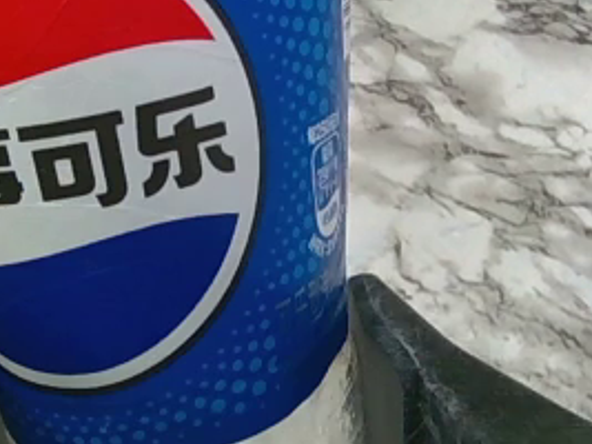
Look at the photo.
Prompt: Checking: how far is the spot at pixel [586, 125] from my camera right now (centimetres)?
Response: 37.9 centimetres

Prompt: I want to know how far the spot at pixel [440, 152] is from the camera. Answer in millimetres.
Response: 392 millimetres

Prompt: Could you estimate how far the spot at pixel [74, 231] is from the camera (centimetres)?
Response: 9.2 centimetres

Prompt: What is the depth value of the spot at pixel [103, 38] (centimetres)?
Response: 8.3 centimetres

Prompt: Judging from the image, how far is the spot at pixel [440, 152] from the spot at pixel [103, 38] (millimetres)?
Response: 320 millimetres

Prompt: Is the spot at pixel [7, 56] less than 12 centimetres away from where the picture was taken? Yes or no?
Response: Yes

